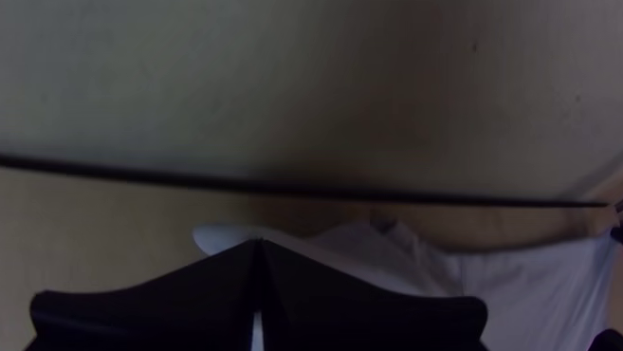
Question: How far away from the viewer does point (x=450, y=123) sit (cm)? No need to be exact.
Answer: 21 centimeters

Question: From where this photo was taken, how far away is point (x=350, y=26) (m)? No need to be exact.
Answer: 0.14 meters

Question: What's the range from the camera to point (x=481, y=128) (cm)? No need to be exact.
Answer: 22 centimeters

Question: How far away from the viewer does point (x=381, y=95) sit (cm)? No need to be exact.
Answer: 18 centimeters

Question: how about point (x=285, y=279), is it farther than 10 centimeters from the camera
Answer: no

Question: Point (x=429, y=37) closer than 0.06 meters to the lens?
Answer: no

